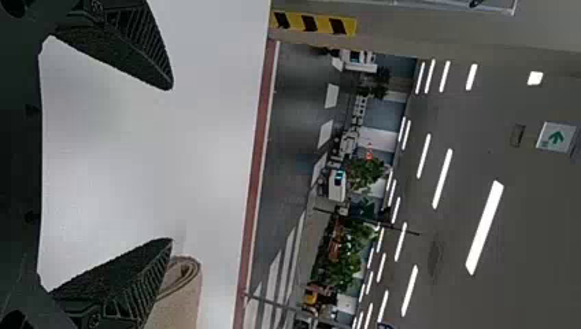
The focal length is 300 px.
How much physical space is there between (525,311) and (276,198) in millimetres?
2952

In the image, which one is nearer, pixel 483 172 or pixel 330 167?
pixel 483 172

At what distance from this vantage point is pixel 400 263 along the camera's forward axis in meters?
8.064

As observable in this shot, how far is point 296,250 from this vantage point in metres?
6.571

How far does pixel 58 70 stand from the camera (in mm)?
203

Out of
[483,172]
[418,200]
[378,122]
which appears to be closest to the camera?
[483,172]

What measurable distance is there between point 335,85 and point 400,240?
4752 millimetres

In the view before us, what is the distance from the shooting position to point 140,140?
0.286 m

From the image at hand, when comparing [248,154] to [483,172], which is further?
[483,172]

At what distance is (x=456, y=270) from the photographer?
4.400m

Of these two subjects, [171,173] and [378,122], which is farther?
[378,122]

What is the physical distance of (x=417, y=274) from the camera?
6414 mm

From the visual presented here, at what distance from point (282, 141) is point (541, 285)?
3022 millimetres

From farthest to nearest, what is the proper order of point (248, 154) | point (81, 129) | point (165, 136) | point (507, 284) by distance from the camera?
point (507, 284)
point (248, 154)
point (165, 136)
point (81, 129)

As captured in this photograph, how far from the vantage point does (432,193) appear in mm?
6709

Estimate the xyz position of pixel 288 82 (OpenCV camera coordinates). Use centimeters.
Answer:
(-2.8, -99.7, 368.3)

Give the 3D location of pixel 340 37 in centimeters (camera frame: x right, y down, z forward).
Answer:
(35.9, -90.5, 213.0)

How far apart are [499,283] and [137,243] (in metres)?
3.951

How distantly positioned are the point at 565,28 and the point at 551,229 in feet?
5.974

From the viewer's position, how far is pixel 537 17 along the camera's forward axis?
1603 millimetres

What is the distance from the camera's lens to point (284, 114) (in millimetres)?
3794

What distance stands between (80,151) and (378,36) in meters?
1.976

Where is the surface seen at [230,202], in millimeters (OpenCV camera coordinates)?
(-102, 66, 507)
